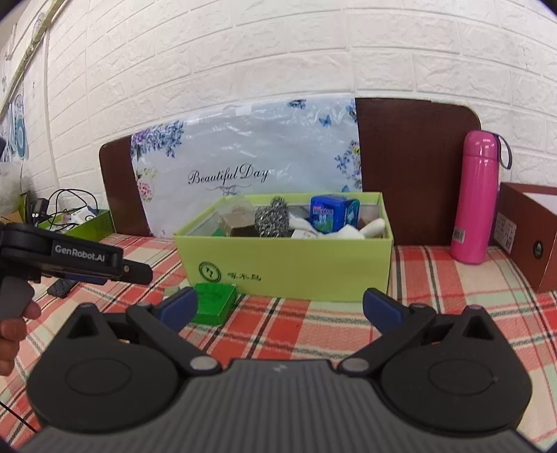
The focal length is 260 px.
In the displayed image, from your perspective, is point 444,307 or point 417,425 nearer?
point 417,425

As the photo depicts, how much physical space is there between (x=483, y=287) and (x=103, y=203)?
0.897m

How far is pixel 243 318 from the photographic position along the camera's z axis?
0.979 ft

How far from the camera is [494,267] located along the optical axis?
28.7 cm

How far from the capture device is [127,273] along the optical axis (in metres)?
0.165

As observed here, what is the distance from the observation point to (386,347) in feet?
0.207

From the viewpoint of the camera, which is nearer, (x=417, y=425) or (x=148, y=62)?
(x=417, y=425)

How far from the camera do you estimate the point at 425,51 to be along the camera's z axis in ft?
0.972

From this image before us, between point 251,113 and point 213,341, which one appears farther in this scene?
point 251,113

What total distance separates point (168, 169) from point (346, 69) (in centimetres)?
39.2

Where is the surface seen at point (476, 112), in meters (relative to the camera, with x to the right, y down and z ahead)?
(0.327, -0.192, 0.307)

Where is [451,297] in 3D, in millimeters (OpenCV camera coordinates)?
(216, 89, 265)

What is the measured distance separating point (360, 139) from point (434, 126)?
126 mm

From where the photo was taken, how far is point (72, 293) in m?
0.361

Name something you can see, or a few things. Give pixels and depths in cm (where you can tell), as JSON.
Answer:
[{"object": "blue mint tin", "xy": [332, 212], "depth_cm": 34.6}, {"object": "pink bottle", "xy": [475, 196], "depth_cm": 29.1}, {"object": "brown box", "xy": [525, 233]}, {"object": "small green box", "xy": [212, 303], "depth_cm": 30.1}, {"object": "lime green box", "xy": [288, 264], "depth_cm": 29.9}, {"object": "steel scourer", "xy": [273, 217], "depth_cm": 31.3}]

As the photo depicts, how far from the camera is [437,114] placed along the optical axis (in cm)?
31.9

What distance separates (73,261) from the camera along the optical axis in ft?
0.376

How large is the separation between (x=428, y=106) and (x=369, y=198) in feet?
0.590
